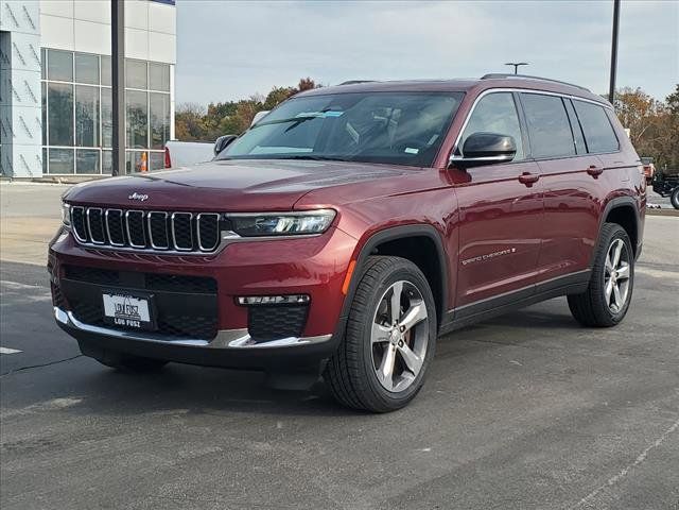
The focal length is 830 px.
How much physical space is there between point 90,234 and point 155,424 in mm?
1077

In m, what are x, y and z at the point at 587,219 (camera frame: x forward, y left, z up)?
(6.31, -1.87, 0.27)

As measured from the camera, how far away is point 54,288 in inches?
187

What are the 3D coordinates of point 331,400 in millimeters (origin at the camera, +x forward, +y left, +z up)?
(4801, 46, -834)

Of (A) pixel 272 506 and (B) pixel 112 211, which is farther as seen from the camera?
(B) pixel 112 211

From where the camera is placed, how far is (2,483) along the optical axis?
3.74 m

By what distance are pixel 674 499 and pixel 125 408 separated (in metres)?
2.92

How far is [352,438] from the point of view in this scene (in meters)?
4.20

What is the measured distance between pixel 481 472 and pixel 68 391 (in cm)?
271

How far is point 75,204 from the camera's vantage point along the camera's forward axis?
4566 millimetres

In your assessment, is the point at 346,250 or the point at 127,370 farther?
the point at 127,370

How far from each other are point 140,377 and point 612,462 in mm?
2987

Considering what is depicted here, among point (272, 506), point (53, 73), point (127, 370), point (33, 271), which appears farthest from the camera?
point (53, 73)

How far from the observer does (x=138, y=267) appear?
4168 millimetres

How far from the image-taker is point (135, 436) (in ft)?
14.1

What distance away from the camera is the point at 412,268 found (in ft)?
15.0

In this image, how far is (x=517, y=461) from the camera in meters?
3.87

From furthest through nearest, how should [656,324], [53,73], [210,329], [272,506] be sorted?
1. [53,73]
2. [656,324]
3. [210,329]
4. [272,506]

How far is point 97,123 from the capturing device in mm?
40250

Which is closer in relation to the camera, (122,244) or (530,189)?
(122,244)

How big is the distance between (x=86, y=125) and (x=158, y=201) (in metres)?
37.9

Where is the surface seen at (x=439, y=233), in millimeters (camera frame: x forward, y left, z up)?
(4734, -569, 123)

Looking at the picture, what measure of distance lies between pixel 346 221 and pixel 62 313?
1752 mm
